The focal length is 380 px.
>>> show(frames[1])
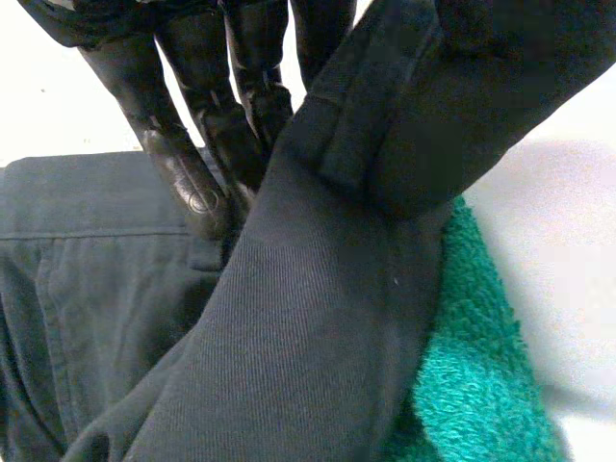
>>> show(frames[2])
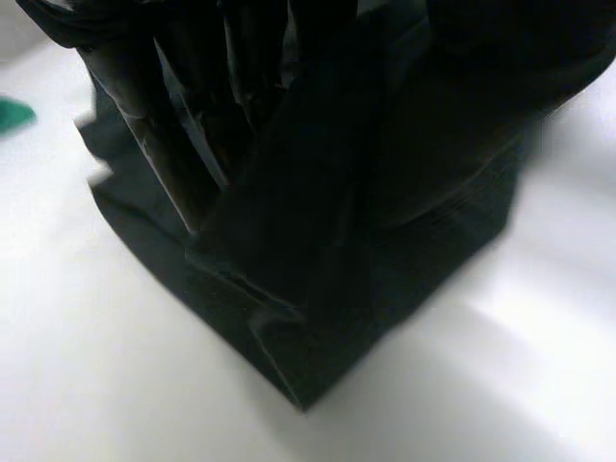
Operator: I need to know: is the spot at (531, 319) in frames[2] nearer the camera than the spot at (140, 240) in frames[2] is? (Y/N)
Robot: Y
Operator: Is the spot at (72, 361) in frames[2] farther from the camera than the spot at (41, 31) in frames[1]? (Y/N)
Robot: N
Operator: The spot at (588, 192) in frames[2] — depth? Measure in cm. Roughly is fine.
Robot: 18 cm
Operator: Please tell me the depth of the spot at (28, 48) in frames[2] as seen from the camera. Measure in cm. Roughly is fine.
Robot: 62 cm
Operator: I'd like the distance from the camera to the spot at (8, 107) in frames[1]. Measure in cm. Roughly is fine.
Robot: 39 cm
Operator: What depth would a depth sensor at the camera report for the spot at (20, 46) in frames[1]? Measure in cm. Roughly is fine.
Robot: 40 cm
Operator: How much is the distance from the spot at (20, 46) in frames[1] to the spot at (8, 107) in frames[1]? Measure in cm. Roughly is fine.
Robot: 7 cm
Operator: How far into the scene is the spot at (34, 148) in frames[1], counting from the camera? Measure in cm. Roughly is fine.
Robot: 39 cm
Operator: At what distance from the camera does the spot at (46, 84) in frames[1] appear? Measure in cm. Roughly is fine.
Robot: 40 cm
